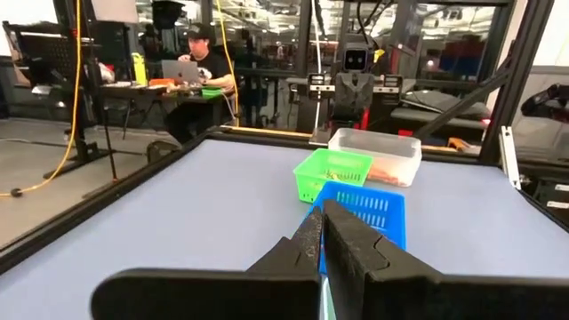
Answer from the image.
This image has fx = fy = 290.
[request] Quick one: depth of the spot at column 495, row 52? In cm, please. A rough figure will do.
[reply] ~304 centimetres
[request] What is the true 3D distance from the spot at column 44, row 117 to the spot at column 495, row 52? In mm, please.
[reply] ~5421 millimetres
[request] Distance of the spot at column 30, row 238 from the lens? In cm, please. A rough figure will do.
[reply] ~33 centimetres
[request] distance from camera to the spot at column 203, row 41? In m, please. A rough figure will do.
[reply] ~2.61 metres
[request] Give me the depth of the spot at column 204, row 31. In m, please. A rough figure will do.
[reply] ~2.68 metres
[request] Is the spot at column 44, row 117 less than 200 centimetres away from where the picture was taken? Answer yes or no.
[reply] No
